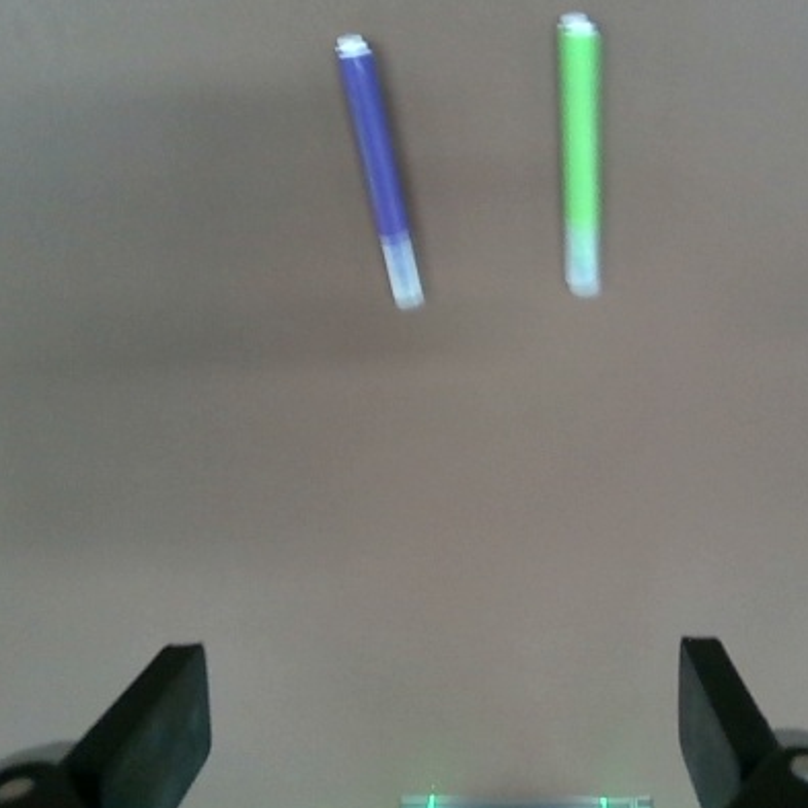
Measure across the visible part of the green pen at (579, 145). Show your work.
True span ≈ 13.9 cm
Edges: (579, 13), (579, 297)
Span in pixels = 297 − 13 = 284 px
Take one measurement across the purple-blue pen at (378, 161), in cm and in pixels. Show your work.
True span ≈ 14.0 cm
Edges: (352, 35), (410, 309)
Span in pixels = √((410 − 352)² + (309 − 35)²) = 280 px
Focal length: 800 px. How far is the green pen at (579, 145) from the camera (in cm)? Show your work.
Depth = focal length × true span / span in pixels = 800 × 13.9 / 284 = 39.2 cm
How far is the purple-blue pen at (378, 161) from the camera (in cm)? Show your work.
Depth = focal length × true span / span in pixels = 800 × 14.0 / 280 = 40.0 cm
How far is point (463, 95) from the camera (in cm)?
38.6
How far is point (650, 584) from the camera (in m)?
0.510
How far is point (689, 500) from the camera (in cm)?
48.1
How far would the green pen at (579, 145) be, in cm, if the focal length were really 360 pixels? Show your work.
Depth = focal length × true span / span in pixels = 360 × 13.9 / 284 = 17.6 cm
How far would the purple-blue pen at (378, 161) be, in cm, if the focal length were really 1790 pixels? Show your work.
Depth = focal length × true span / span in pixels = 1790 × 14.0 / 280 = 89.5 cm
